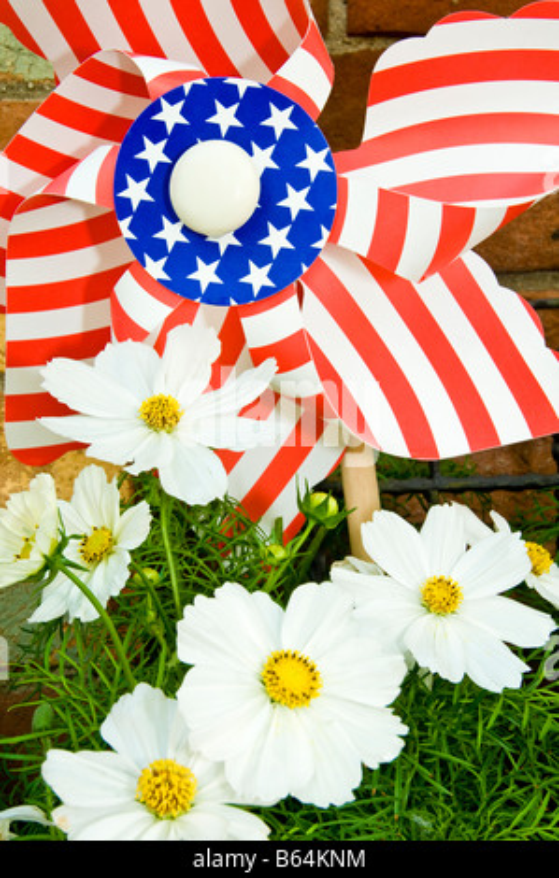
Query: Tell me how far into the scene the blue circle with white stars sits, measured from the camera.
Result: ~44.4cm
Query: closest to cam between the red and white striped blade at (288, 417) and the white cosmos flower at (159, 410)?
Result: the white cosmos flower
Query: The wooden dowel stick or the green stem at (169, 552): which one is nearer the camera?
Result: the green stem
Query: Check whether the distance from the camera to pixel (275, 350) is below 60cm. (Y/N)
Result: Y
Query: What distance is pixel (23, 167) from the camera at?
Result: ~45.7cm
Query: In the actual world, the green stem at (169, 552) is how far from the blue circle with white stars at (273, 215)?
Result: ~12.1cm
Query: Pixel (176, 178) or pixel (144, 729), which one's closer?
Result: pixel (144, 729)
